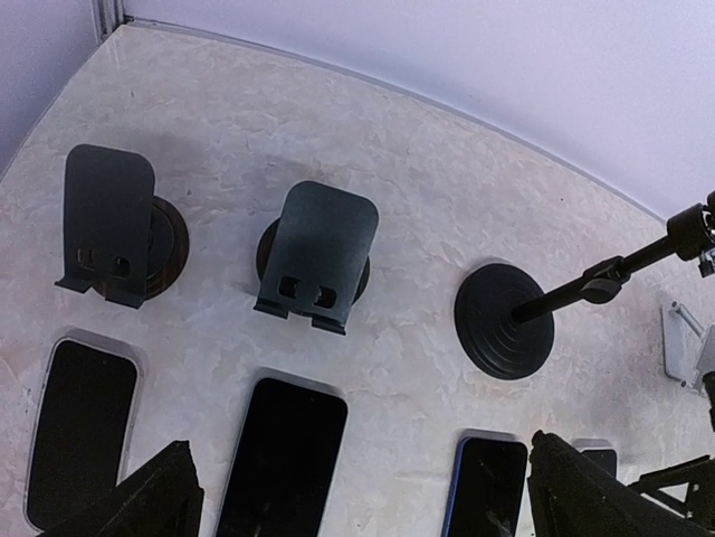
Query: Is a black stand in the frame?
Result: Yes
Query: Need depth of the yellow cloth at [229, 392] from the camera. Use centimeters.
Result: Can't see any yellow cloth
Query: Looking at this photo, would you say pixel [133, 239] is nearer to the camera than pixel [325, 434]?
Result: Yes
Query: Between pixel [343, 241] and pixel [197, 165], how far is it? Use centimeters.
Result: 16.0
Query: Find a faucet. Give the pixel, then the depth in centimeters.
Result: Not in frame
